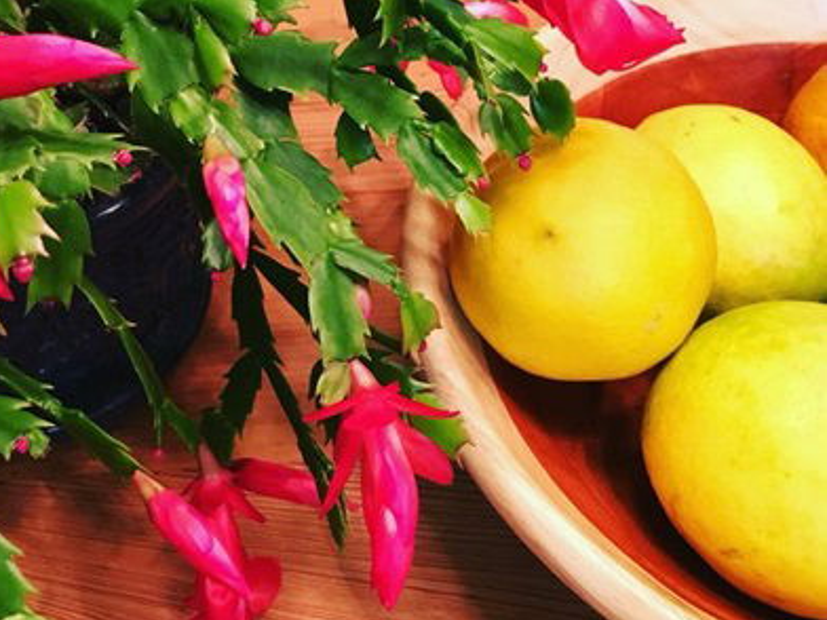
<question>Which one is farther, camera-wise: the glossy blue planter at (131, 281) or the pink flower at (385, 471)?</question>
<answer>glossy blue planter</answer>
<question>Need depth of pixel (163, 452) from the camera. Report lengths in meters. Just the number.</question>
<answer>0.624</answer>
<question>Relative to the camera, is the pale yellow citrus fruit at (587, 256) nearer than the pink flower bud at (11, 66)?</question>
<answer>No.</answer>
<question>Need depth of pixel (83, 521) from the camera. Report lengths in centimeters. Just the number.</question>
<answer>60.6</answer>
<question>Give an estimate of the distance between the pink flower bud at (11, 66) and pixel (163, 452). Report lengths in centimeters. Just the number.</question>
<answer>22.5</answer>
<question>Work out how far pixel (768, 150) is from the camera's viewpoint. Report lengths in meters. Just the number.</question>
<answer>0.608</answer>
